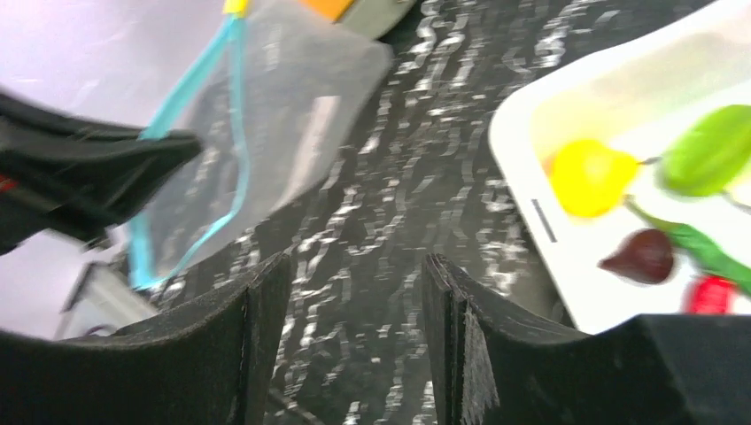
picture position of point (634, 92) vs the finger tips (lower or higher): higher
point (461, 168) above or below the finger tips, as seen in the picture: above
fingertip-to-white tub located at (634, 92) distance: 31.6 cm
